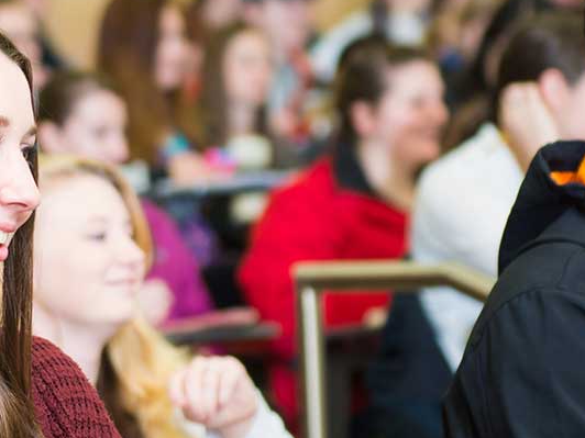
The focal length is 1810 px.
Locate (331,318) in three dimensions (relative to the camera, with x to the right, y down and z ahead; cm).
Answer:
(9, 24, 434)

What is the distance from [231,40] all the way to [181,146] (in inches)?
22.4

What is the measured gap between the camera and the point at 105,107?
4.55 meters

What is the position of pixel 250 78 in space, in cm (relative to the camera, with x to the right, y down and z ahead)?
(-15, -48, 619)

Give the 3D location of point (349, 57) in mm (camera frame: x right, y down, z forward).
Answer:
(148, -428, 4812)

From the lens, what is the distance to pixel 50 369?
5.96ft

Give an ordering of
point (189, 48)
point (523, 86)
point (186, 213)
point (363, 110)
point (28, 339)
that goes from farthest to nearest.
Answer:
point (189, 48) > point (186, 213) > point (363, 110) > point (523, 86) > point (28, 339)

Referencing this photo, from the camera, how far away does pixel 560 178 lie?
2.07 metres

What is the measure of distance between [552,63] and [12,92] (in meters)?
2.07

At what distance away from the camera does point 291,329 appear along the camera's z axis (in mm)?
4210

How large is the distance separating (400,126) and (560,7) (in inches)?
129

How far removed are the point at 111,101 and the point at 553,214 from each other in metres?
2.64

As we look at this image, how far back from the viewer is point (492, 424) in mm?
1871

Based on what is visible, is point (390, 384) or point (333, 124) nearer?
point (390, 384)

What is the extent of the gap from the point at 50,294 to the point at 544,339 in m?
0.91

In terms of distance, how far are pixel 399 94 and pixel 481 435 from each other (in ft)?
8.83

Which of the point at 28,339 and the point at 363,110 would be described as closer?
the point at 28,339

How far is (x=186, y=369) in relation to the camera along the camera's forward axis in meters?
2.32

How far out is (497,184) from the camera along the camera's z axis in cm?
361

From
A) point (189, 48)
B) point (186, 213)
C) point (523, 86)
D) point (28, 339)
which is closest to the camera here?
point (28, 339)

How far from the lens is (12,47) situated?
167 cm

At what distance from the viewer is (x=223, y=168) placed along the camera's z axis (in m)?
5.68

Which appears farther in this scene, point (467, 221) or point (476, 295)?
point (467, 221)
